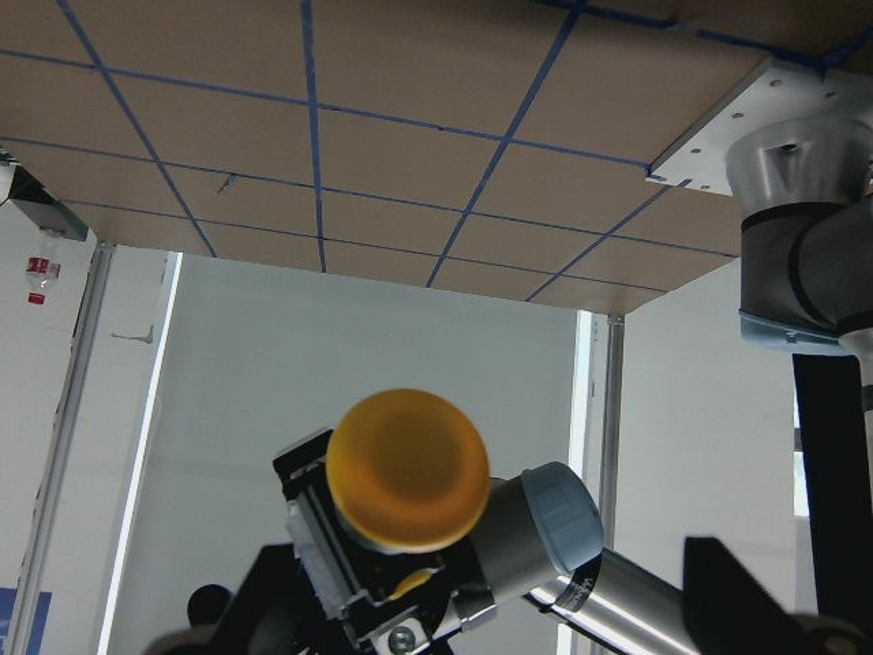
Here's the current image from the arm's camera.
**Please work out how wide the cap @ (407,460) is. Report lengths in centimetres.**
3.7 centimetres

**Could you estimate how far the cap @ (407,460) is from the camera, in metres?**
0.144 metres

